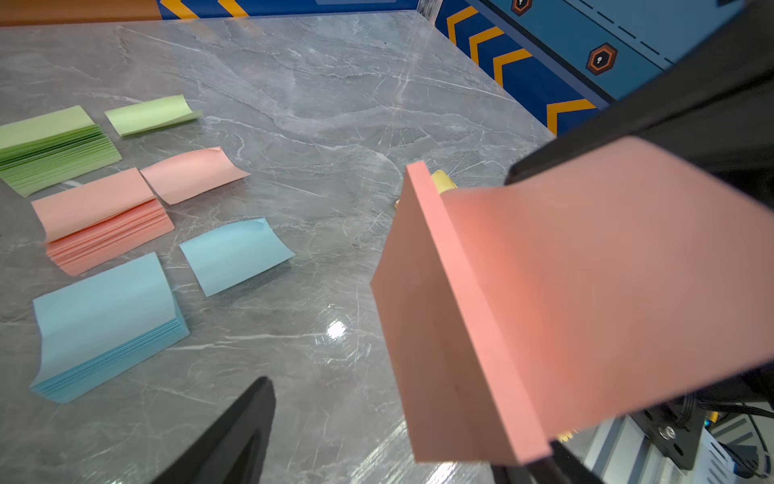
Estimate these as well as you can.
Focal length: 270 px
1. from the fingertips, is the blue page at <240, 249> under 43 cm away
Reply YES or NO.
YES
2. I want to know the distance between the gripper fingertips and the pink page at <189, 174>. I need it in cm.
29.6 cm
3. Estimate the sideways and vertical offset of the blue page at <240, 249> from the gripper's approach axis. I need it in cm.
13.1 cm to the left, 3.7 cm down
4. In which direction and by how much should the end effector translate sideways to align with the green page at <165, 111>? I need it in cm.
24.2 cm to the left
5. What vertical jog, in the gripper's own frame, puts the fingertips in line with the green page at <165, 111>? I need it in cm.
6.9 cm up
